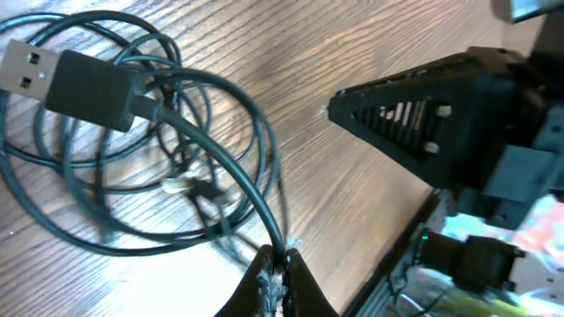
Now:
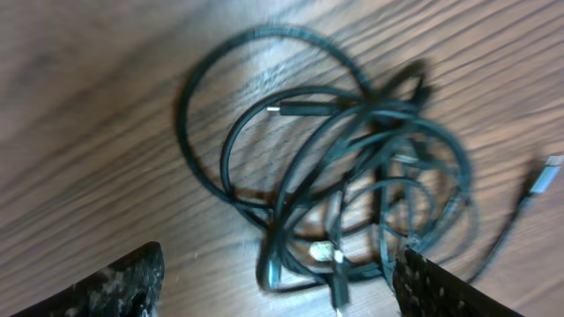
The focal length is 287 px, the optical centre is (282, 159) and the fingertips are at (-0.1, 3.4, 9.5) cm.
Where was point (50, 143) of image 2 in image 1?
out of view
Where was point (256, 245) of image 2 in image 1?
[78, 208]
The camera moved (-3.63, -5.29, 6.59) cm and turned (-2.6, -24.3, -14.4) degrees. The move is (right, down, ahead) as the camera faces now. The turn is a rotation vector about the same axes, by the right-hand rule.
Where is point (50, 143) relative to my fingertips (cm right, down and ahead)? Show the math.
In image 1: out of view, so can't triangulate
Estimated depth ≈ 13.4 cm
Right of the camera ≈ -11.0 cm
Down from the camera ≈ -0.8 cm
From the fingertips = (right, down, depth) - fingertips = (-11.0, -0.8, 13.4) - (-0.1, 3.4, 9.5) = (-10.9, -4.2, 3.9) cm
Is that point where the fingertips would close? no
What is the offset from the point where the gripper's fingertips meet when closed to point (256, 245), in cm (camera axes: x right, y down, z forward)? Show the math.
In image 1: (78, 208)
Lens distortion: small
Corrected for the turn = (78, 208) rotated by (2.6, 24.3, 14.4) degrees = (222, 158)
Parallax in y = 158 - 245 = -87 px
Pixels from centre = 158 - 159 = -1 px
Depth = (focal length * move down - pixels from centre * move ahead) / parallax = (287 * (-5.29) - (-1) * 6.59) / (-87) = (-1518.23 - (-6.59)) / (-87) = -1511.64 / (-87) = 17.4 cm
Right of the camera = (x - centre x) * depth / focal length = (256 - 282) * 17.4 / 287 = -1.6 cm
Down from the camera = (y - centre y) * depth / focal length = (245 - 159) * 17.4 / 287 = 5.2 cm
From the fingertips = (right, down, depth) - fingertips = (-1.6, 5.2, 17.4) - (-0.1, 3.4, 9.5) = (-1.5, 1.8, 7.9) cm
Is that point where the fingertips would close? no
